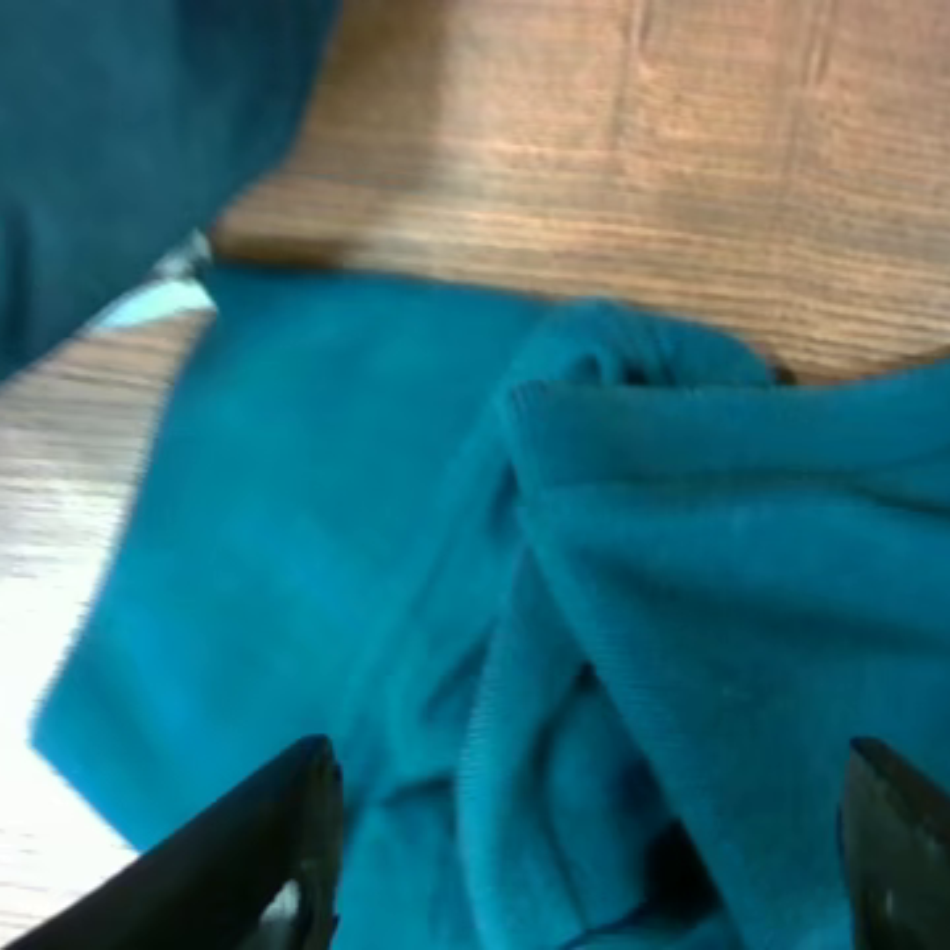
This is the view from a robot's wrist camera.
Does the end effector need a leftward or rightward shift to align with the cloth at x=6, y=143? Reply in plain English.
The cloth at x=6, y=143 lies to the gripper's left.
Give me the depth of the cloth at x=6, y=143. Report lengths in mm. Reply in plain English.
In this image, the depth of the cloth at x=6, y=143 is roughly 114mm.
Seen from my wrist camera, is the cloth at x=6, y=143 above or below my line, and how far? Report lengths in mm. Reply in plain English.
The end-effector-frame vertical offset from the gripper line to the cloth at x=6, y=143 comes out to 62mm up.
